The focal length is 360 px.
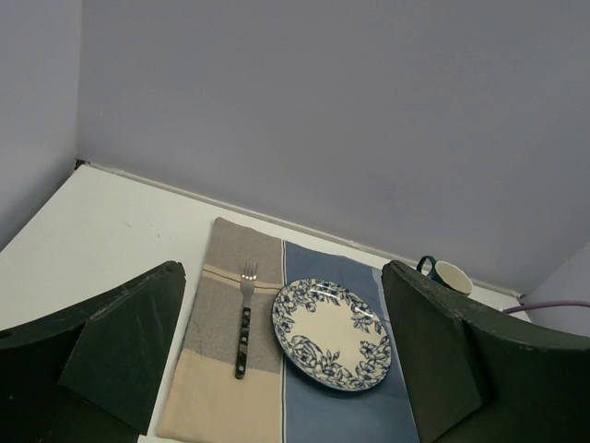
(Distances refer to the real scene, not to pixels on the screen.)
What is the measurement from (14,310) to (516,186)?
0.915 m

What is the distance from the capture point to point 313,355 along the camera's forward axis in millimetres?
546

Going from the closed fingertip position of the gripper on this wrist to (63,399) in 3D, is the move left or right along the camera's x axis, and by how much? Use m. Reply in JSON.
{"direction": "left", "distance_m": 0.043}

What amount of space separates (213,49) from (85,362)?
0.616 meters

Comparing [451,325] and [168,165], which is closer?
[451,325]

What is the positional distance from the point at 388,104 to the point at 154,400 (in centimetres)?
65.1

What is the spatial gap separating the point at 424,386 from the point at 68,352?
9.2 centimetres

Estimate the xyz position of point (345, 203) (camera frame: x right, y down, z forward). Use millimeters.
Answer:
(105, -51, 795)

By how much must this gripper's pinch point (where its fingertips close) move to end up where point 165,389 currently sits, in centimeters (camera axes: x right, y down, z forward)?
(-15.3, 17.8, 28.0)

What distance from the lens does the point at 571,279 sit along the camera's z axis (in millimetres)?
907

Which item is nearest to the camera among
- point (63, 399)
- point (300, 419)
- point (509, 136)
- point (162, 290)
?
point (63, 399)

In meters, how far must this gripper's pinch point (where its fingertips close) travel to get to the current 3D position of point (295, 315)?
0.462

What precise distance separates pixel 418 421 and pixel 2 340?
0.359 ft

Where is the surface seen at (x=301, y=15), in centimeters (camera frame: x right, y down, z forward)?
(0.7, -33.7, 57.0)

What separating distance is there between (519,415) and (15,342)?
0.093m

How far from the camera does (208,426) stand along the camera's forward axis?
0.415 metres

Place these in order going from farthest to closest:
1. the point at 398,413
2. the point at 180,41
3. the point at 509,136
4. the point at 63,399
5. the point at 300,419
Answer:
1. the point at 509,136
2. the point at 180,41
3. the point at 398,413
4. the point at 300,419
5. the point at 63,399

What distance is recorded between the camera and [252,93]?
643 mm

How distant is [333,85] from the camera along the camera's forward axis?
0.639m

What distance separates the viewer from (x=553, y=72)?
2.096 feet

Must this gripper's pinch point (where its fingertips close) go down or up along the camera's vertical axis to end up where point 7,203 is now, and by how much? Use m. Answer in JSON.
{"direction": "up", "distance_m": 0.050}

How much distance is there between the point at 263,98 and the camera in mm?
649

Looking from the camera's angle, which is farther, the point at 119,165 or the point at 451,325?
the point at 119,165

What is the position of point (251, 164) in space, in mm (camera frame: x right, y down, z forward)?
(-94, -125, 729)

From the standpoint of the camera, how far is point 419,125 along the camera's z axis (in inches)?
27.15

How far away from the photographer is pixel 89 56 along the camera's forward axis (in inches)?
23.42

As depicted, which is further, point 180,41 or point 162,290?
point 180,41
